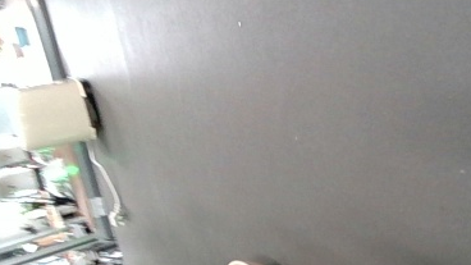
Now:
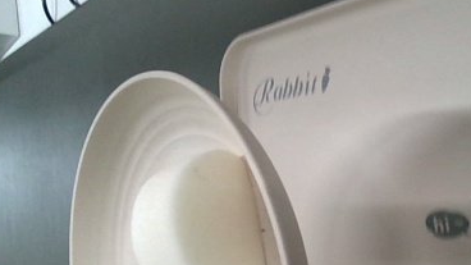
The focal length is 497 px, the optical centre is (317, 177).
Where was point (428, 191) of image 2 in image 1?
out of view
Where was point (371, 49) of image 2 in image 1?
out of view
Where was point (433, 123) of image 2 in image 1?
out of view
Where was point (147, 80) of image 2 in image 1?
out of view
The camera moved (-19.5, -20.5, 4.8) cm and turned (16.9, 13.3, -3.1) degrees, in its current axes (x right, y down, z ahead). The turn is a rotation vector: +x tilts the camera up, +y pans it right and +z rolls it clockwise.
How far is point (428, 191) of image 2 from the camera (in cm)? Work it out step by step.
In image 1: out of view, so can't triangulate
Depth by eye ≈ 28.4 cm
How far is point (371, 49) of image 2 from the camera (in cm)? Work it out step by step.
In image 1: out of view, so can't triangulate
Depth by eye ≈ 30.9 cm
